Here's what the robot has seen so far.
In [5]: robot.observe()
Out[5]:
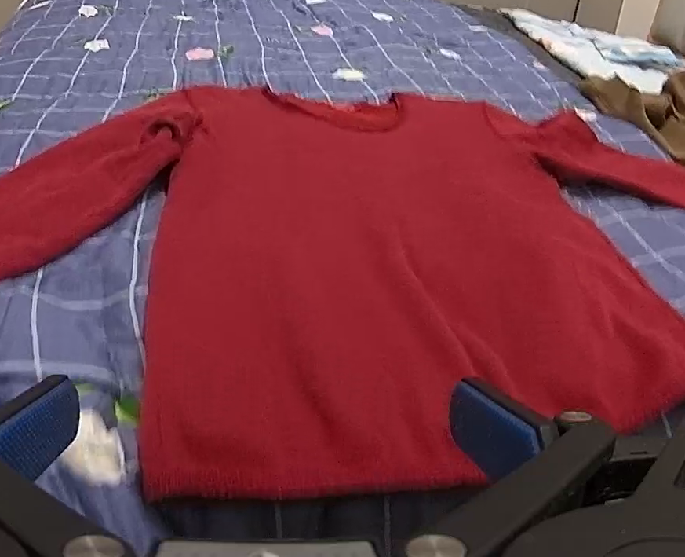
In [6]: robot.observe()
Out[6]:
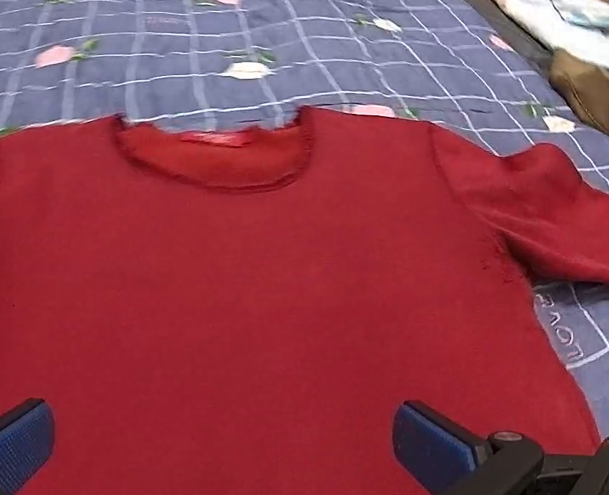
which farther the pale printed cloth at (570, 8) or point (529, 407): The pale printed cloth at (570, 8).
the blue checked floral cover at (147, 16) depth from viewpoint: 64.5 centimeters.
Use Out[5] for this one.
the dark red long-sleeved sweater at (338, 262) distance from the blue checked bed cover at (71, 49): 63.2 centimeters.
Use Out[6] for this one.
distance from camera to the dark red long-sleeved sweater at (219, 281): 31.2 centimeters.
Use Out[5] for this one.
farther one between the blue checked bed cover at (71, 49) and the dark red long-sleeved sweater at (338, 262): The blue checked bed cover.
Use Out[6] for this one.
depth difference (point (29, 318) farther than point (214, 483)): 4.3 centimeters.
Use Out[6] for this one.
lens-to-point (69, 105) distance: 46.0 centimeters.
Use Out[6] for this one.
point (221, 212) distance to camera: 35.7 centimeters.
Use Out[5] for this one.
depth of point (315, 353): 32.6 centimeters.
